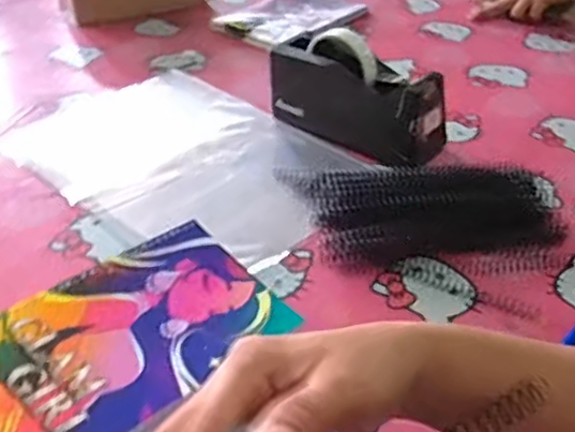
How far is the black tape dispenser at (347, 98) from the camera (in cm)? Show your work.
Edge pixels: (269, 57), (446, 131)
True size ≈ 21.7 cm
Apparent size = √((446 - 269)² + (131 - 57)²) = 192 px
Focal length ≈ 690 px
Distance = focal length · true size / apparent size = 690 · 21.7 / 192 = 78.0 cm
